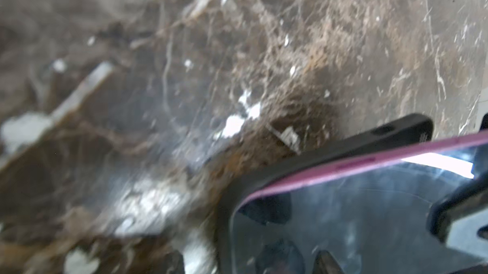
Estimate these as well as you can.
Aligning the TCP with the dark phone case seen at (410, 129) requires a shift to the right.
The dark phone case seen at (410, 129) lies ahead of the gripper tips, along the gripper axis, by 64 millimeters.
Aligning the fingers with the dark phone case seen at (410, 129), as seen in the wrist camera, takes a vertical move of 15 millimeters up.
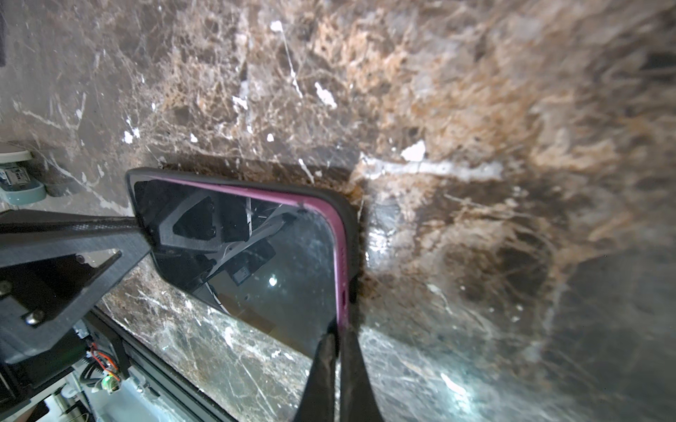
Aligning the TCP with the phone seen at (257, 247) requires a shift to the left.
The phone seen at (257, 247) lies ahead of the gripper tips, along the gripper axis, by 23 millimeters.
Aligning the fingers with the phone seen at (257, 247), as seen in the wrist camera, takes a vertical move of 28 millimeters up.
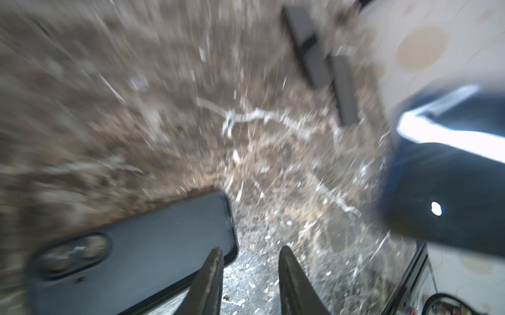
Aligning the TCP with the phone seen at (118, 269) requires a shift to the left.
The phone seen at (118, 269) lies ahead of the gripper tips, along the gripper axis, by 30 millimeters.
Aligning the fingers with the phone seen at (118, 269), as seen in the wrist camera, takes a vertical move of 52 millimeters down.
